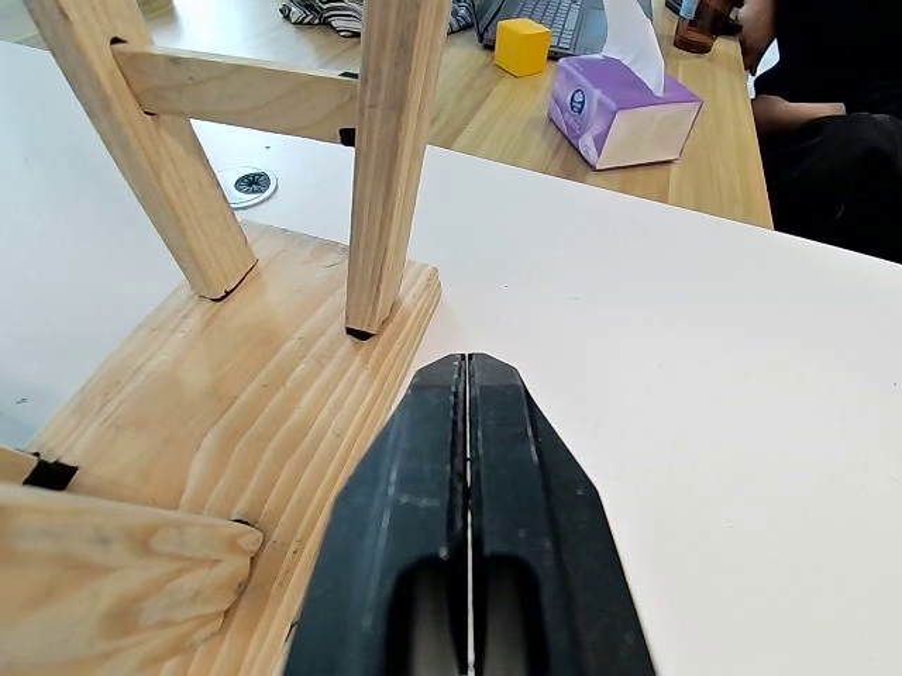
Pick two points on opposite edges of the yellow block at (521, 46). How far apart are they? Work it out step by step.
Real size ≈ 6.8 cm
Edge pixels: (495, 44), (548, 49)
Size in the image = √((548 − 495)² + (49 − 44)²) = 53 px
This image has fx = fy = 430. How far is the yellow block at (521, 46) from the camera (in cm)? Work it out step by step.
Depth = focal length × real size / size in the image = 430 × 6.8 / 53 = 55.2 cm
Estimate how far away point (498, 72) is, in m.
0.550
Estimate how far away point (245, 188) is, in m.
0.336
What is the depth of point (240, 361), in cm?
21.1
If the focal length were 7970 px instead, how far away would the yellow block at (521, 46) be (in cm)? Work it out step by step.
Depth = focal length × real size / size in the image = 7970 × 6.8 / 53 = 1022.6 cm
